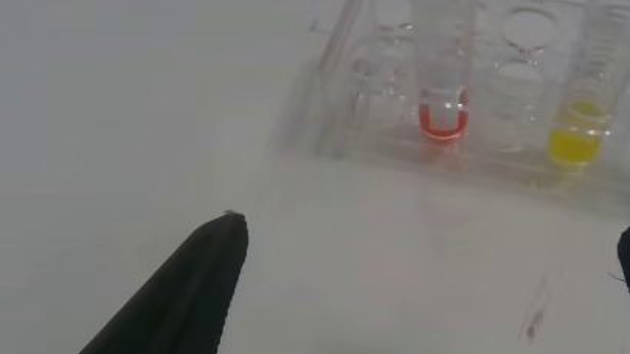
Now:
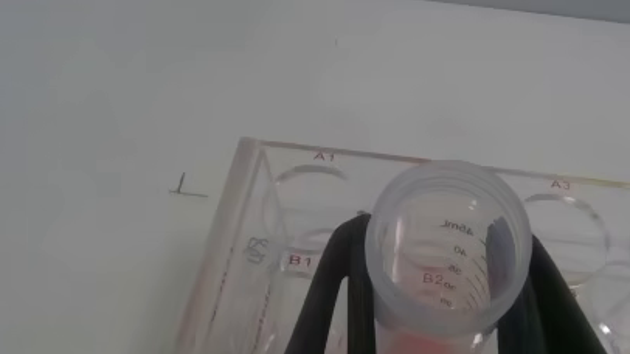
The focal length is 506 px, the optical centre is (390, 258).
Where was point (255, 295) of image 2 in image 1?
[353, 89]
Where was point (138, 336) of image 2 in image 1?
[285, 105]
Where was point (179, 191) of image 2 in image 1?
[313, 29]
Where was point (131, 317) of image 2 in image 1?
[280, 95]
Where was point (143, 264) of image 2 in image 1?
[288, 68]
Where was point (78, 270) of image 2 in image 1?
[251, 69]
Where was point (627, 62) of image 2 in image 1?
out of view
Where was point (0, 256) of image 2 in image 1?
[208, 59]
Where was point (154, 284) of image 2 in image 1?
[294, 79]
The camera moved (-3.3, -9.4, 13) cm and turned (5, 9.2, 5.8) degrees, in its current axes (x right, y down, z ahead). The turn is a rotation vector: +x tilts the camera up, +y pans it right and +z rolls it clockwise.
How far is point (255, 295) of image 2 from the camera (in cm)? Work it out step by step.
Same point in image 1: (353, 89)
Lens distortion: small
Without the rotation = (353, 89) rotated by (-5, -9.2, -5.8) degrees = (257, 142)
Parallax in y = 142 − 295 = -153 px
Pixels from centre = 142 − 258 = -116 px
Depth = (focal length × move down − pixels from centre × move ahead) / parallax = (506 × (-9.4) − (-116) × 13) / (-153) = (-4756.4 − (-1508)) / (-153) = -3248.4 / (-153) = 21.2 cm
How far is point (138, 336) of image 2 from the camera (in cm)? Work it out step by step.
Same point in image 1: (285, 105)
Lens distortion: small
Without the rotation = (285, 105) rotated by (-5, -9.2, -5.8) degrees = (187, 162)
Parallax in y = 162 − 336 = -174 px
Pixels from centre = 162 − 258 = -96 px
Depth = (focal length × move down − pixels from centre × move ahead) / parallax = (506 × (-9.4) − (-96) × 13) / (-174) = (-4756.4 − (-1248)) / (-174) = -3508.4 / (-174) = 20.2 cm
